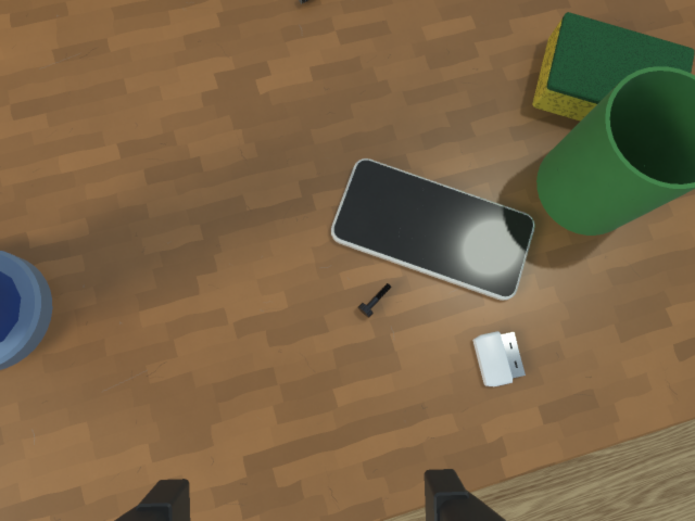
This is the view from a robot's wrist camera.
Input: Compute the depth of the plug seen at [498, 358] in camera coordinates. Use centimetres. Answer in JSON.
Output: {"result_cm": 41.4}
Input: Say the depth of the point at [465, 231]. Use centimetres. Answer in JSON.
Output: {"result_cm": 43.3}
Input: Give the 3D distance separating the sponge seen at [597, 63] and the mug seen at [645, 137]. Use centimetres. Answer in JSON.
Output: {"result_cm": 7.2}
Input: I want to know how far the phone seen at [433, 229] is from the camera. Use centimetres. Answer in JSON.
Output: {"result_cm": 43.3}
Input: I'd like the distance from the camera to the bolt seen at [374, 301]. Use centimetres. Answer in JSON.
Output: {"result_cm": 41.8}
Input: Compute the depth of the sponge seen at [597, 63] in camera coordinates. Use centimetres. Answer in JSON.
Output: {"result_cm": 44.0}
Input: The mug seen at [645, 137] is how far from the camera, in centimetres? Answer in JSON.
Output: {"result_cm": 42.2}
